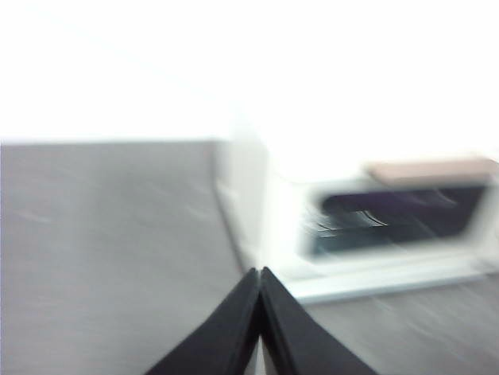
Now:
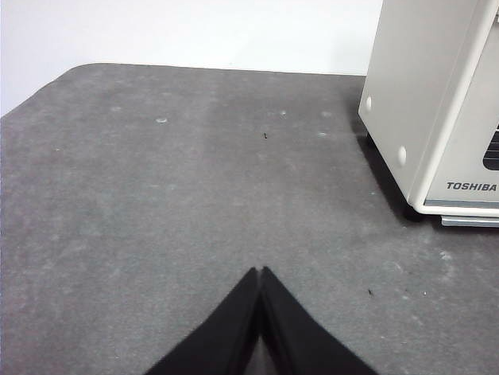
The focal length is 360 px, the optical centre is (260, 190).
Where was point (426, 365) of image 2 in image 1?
out of view
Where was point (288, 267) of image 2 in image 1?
hidden
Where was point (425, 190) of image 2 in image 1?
hidden
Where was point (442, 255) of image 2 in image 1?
hidden
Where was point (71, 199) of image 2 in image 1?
out of view
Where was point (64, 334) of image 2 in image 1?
out of view
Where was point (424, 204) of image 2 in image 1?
hidden
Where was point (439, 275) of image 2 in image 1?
hidden
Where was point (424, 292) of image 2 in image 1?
hidden
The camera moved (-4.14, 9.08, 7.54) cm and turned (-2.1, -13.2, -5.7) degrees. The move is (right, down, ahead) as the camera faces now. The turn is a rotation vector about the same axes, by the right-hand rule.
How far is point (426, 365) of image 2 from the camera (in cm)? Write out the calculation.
Same point in image 1: out of view, so can't triangulate
Estimated depth ≈ 22.4 cm
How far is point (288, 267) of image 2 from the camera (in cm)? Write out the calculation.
Same point in image 1: hidden, so can't triangulate
Estimated depth ≈ 28.5 cm
